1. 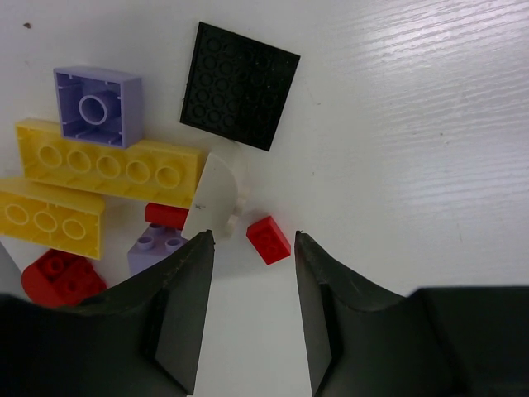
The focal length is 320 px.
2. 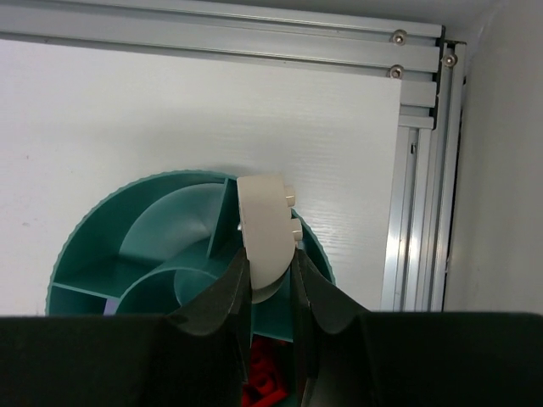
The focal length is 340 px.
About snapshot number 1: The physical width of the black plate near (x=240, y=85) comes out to 1.9 inches.
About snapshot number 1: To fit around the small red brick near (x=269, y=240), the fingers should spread 0.7 inches.
